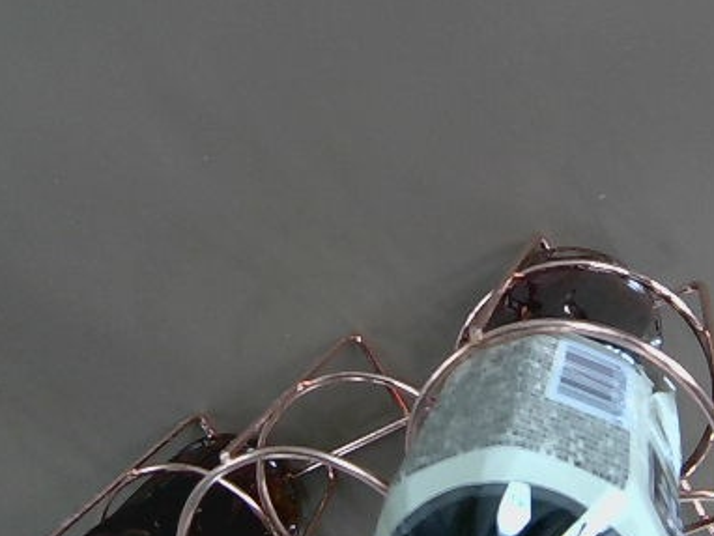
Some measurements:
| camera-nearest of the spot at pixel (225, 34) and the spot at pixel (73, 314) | The spot at pixel (225, 34) |
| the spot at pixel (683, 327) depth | 32.6 cm |
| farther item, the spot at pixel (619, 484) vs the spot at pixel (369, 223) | The spot at pixel (369, 223) |
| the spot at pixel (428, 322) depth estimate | 35.1 cm |
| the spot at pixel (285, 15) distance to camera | 31.7 cm |
